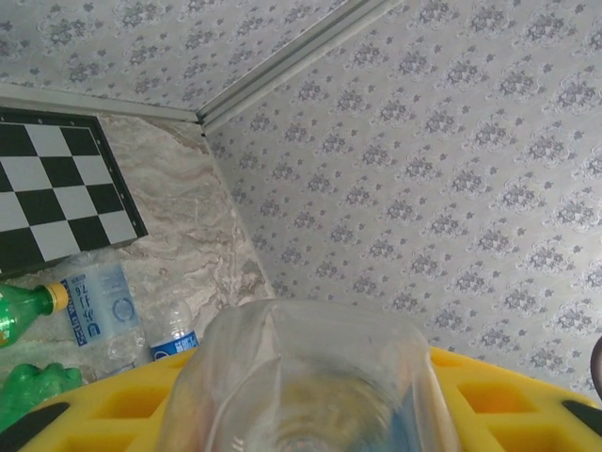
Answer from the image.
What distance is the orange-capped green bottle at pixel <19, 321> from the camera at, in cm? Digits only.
33.1

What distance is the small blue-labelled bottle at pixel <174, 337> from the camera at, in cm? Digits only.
46.4

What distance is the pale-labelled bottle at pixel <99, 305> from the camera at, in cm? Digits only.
39.7

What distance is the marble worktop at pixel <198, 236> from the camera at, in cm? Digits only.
64.6

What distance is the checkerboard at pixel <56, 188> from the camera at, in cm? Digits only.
42.0

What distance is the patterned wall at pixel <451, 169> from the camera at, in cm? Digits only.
65.8

